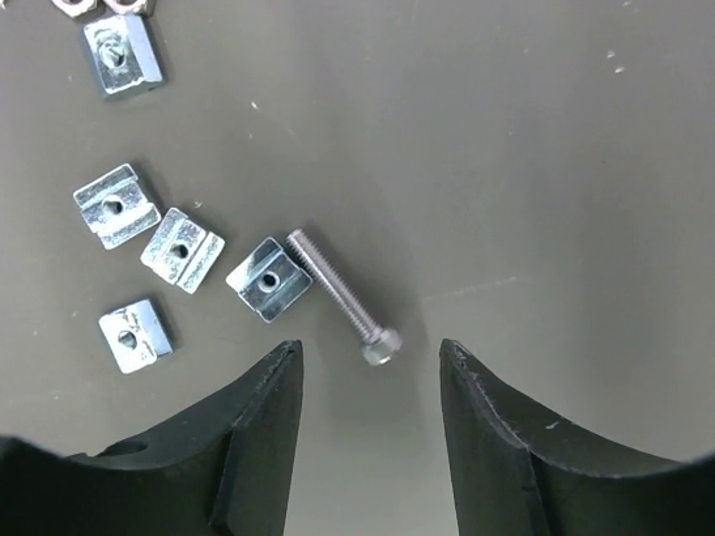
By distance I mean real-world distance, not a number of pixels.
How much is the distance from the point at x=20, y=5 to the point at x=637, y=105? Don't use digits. eighteen centimetres
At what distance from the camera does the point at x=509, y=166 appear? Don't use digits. sixteen centimetres
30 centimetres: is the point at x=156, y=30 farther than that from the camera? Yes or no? no
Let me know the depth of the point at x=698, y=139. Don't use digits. sixteen centimetres
